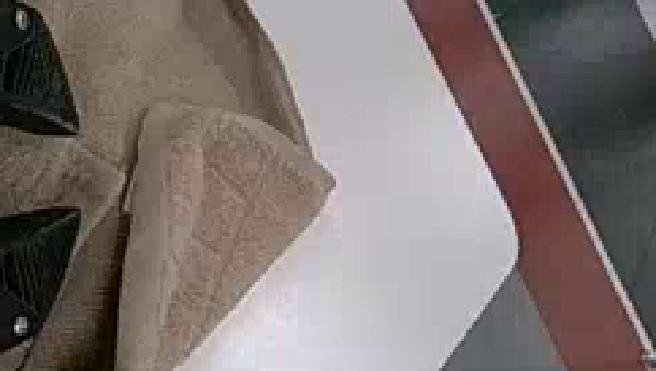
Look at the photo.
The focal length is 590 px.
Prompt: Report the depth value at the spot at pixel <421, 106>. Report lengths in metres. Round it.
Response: Depth: 0.5 m.

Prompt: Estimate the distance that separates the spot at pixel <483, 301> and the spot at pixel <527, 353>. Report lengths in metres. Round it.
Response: 1.9 m

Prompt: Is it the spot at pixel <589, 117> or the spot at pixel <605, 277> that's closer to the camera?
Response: The spot at pixel <605, 277>, I think.

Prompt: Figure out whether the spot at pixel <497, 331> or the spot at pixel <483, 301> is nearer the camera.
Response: The spot at pixel <483, 301>.

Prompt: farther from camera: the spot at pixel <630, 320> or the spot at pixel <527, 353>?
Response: My answer is the spot at pixel <630, 320>.

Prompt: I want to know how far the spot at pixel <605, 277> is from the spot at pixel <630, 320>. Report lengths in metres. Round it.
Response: 0.3 m or so.

